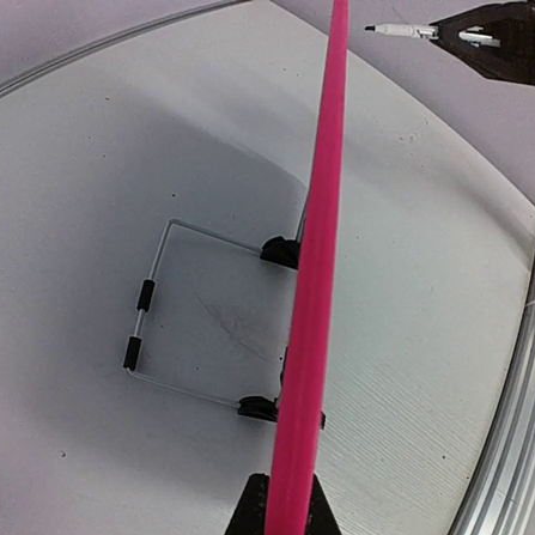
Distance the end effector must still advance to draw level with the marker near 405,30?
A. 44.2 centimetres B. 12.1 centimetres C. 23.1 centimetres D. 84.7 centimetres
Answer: C. 23.1 centimetres
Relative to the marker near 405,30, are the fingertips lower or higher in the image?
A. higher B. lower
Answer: B. lower
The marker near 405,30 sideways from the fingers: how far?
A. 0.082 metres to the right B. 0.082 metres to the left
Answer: A. 0.082 metres to the right
